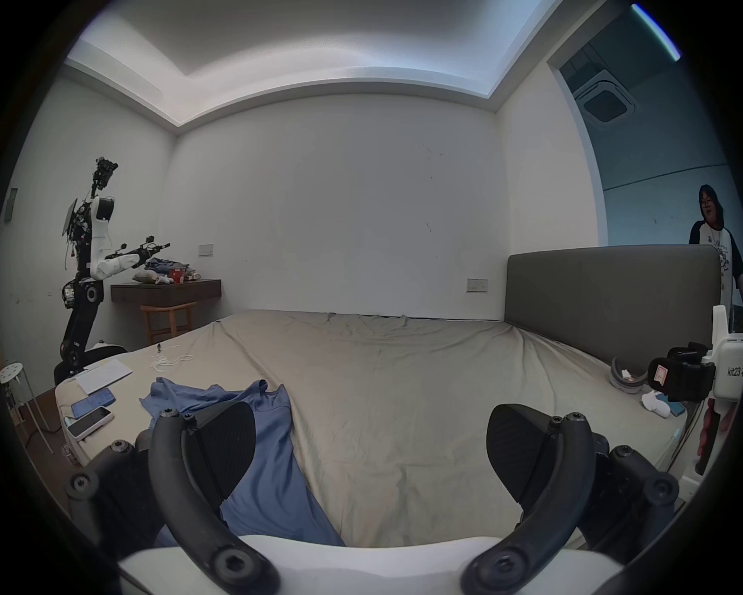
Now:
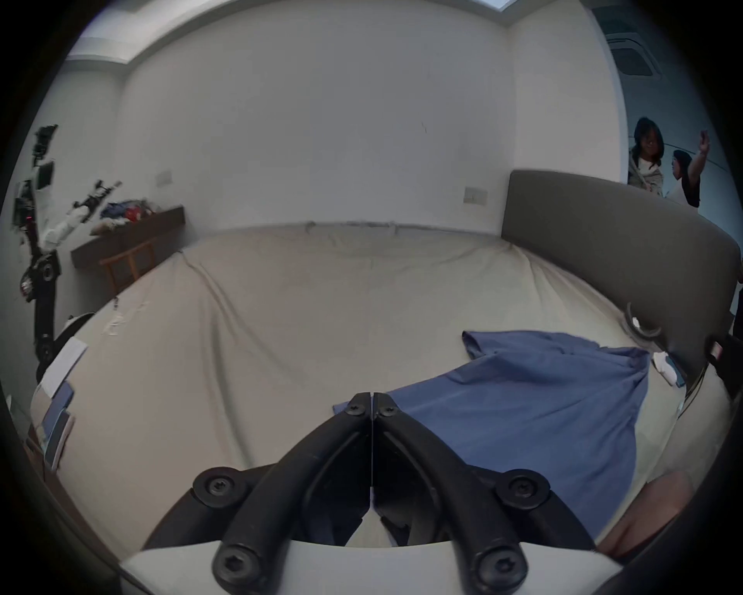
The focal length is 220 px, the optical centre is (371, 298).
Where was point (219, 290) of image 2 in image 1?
[256, 359]
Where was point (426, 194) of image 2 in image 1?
[433, 288]
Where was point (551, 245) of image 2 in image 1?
[546, 321]
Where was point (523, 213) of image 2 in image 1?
[520, 295]
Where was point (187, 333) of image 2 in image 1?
[231, 384]
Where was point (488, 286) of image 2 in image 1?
[476, 366]
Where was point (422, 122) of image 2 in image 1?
[427, 223]
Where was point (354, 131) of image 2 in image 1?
[371, 233]
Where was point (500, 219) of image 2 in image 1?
[502, 304]
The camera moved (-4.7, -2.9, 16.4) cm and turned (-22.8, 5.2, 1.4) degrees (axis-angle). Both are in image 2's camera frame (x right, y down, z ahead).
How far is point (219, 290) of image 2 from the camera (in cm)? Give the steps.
Same point in image 1: (256, 359)
Lens distortion: too large to triangulate
Estimated depth: about 50.6 cm
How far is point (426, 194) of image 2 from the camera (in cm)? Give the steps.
Same point in image 1: (433, 288)
Lens distortion: too large to triangulate
Estimated depth: about 121.8 cm
